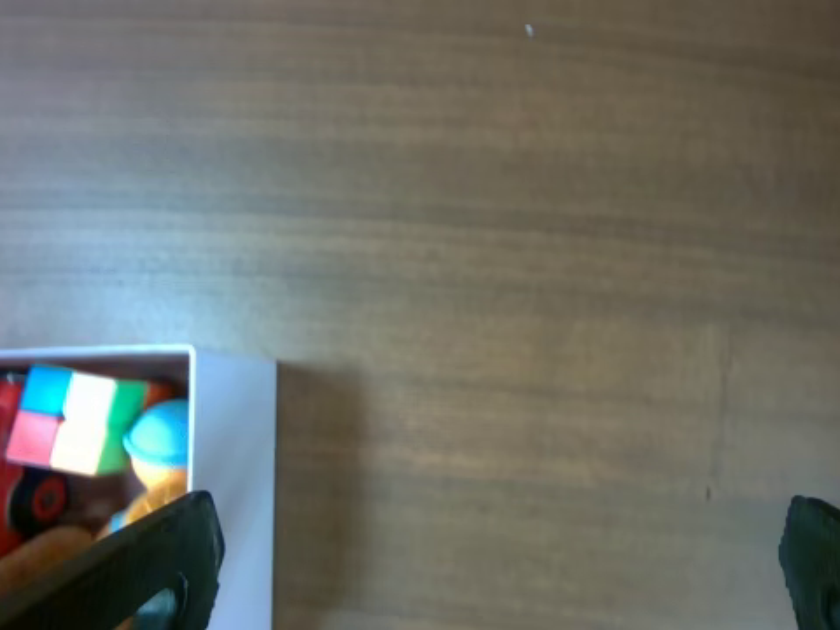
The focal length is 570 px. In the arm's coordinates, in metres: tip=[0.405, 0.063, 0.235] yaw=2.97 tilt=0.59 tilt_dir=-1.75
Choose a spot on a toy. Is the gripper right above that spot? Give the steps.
Toy: pixel (81, 408)
Where the gripper would land: (503, 440)
Offset right in the picture ≈ -0.221 m
Offset up in the picture ≈ 0.016 m
Picture right, in the arm's axes = (cos(yaw), sin(yaw)) = (cos(2.97), sin(2.97)) = (-0.985, 0.171)
Picture up, in the arm's axes = (-sin(yaw), cos(yaw)) = (-0.171, -0.985)
Move = offset right × picture right + offset up × picture up = -0.221 × (-0.985, 0.171) + 0.016 × (-0.171, -0.985) = (0.215, -0.054) m
New position = tip + move = (0.405, 0.063) + (0.215, -0.054) = (0.620, 0.009) m
Distance to move = √(0.215² + (-0.054)²) = 0.222 m
Lined up (within 0.02 m)? 0.222 ≥ 0.02, so no
